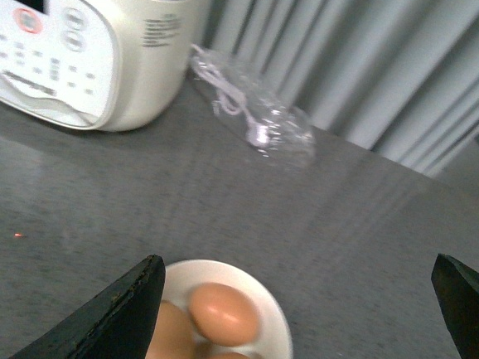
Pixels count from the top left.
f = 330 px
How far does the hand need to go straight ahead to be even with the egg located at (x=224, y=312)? approx. 89 millimetres
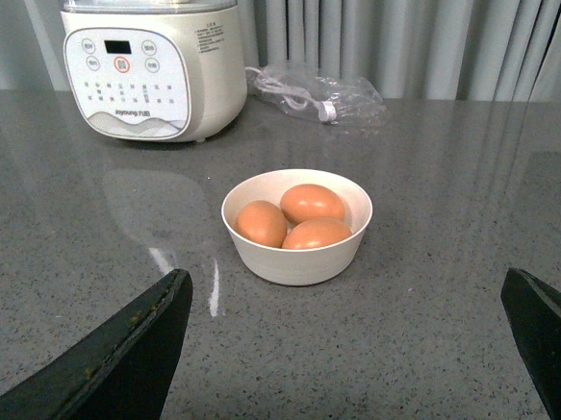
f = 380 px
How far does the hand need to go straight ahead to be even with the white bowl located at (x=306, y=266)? approx. 132 millimetres
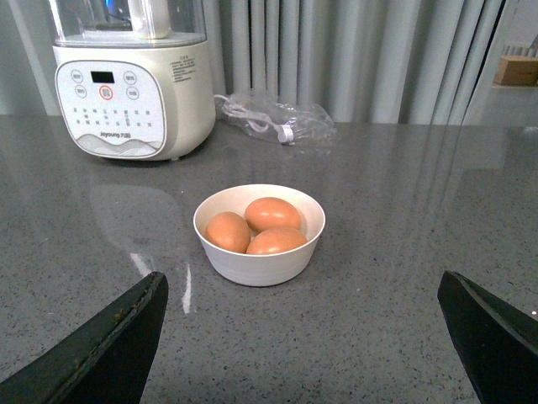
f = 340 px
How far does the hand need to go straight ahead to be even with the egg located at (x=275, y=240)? approx. 149 millimetres
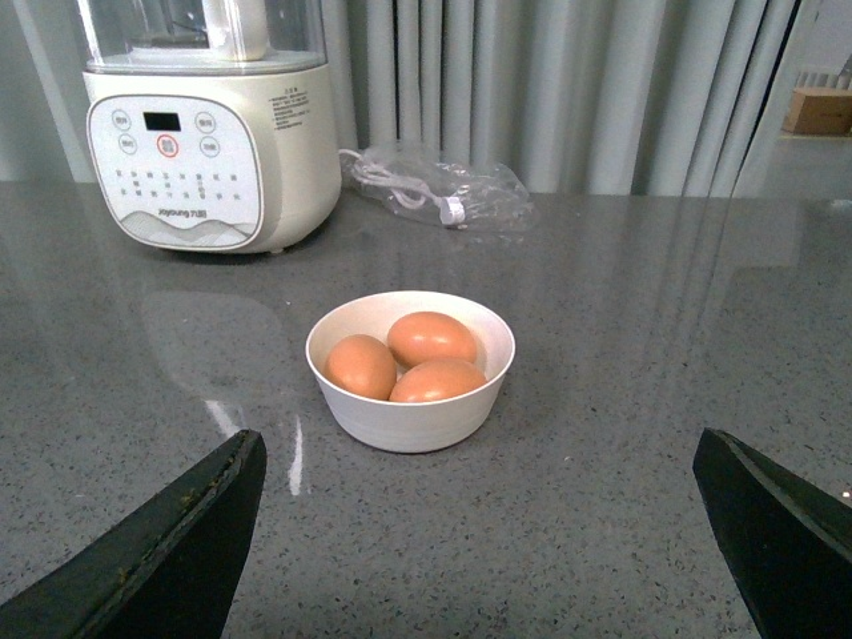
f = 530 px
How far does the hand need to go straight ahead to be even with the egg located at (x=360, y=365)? approx. 166 millimetres
